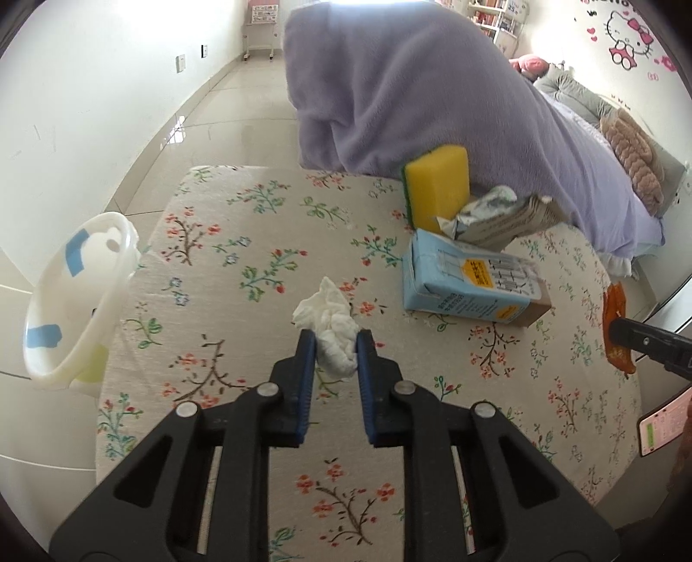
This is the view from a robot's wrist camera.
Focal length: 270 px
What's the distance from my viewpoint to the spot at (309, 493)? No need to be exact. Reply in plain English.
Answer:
The distance from the camera to the spot at (309, 493) is 10 centimeters.
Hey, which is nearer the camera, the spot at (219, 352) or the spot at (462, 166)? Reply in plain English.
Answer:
Of the spot at (219, 352) and the spot at (462, 166), nearest the camera position is the spot at (219, 352).
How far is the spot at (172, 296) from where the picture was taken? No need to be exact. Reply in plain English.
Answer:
The spot at (172, 296) lies at roughly 15 centimeters from the camera.
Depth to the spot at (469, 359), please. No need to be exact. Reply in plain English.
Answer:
From the viewpoint of this photo, the spot at (469, 359) is 16 centimeters away.
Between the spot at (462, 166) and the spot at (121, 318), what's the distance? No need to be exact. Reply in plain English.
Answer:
The spot at (462, 166) and the spot at (121, 318) sit about 30 centimeters from each other.
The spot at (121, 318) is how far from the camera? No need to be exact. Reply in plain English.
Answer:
From the look of it, the spot at (121, 318) is 14 centimeters from the camera.
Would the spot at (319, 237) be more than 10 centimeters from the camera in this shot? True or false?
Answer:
True
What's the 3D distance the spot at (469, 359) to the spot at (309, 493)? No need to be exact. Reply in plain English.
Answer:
The real-world distance between the spot at (469, 359) and the spot at (309, 493) is approximately 13 centimeters.
